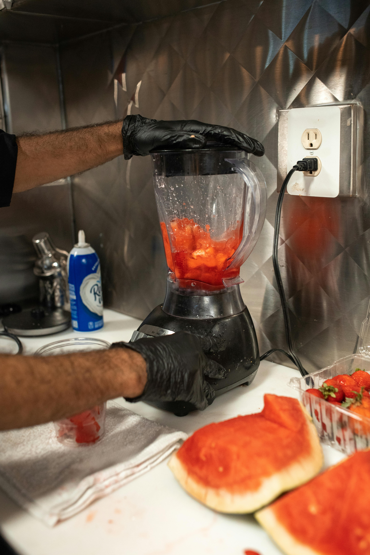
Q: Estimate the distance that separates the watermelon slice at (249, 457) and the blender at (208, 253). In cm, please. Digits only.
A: 30.9
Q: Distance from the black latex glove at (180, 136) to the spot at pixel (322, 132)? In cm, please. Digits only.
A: 19.9
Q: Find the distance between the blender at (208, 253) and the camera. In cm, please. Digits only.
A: 95.1
